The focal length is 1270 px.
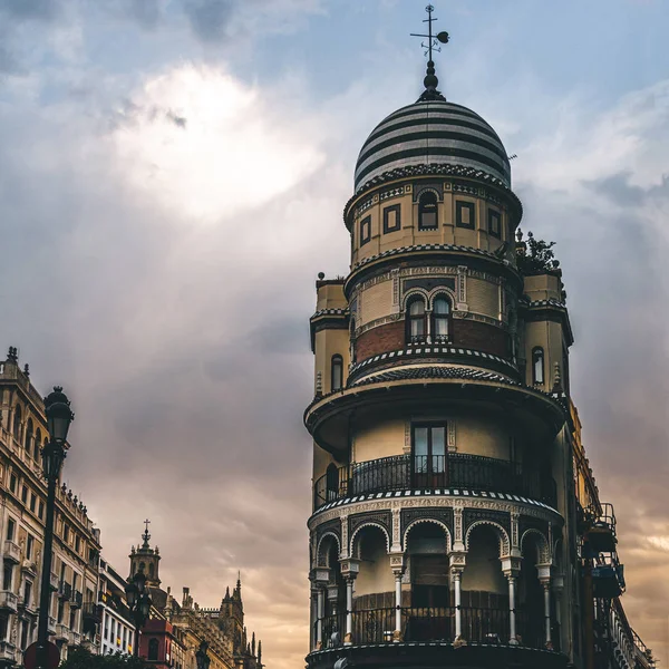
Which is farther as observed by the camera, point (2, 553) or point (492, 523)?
point (2, 553)

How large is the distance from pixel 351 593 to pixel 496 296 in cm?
1222

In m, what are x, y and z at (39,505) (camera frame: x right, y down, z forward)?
(-17.82, 10.34, 76.69)

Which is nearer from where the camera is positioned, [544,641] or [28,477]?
[544,641]

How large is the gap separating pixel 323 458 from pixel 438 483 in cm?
750

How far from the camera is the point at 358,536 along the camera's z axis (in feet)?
138

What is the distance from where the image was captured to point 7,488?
69.1m

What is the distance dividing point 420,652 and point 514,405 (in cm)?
898

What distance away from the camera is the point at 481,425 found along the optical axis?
142ft

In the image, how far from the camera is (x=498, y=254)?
47.0 m

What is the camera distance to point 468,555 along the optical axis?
138 feet

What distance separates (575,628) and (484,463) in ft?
26.7

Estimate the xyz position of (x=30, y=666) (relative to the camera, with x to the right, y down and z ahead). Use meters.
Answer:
(-6.04, 6.59, 25.23)

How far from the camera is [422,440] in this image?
142ft

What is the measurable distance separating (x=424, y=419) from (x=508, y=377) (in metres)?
4.01

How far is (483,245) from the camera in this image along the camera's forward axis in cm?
4691

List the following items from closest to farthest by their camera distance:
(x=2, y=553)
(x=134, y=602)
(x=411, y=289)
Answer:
(x=134, y=602) → (x=411, y=289) → (x=2, y=553)

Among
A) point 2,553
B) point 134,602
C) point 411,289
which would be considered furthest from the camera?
point 2,553

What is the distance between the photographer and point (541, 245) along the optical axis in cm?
5444

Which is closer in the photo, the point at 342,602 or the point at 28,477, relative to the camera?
the point at 342,602

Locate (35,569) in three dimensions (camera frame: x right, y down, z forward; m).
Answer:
(-17.67, 13.86, 74.94)

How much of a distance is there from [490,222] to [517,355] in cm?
512

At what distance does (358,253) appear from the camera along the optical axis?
1914 inches
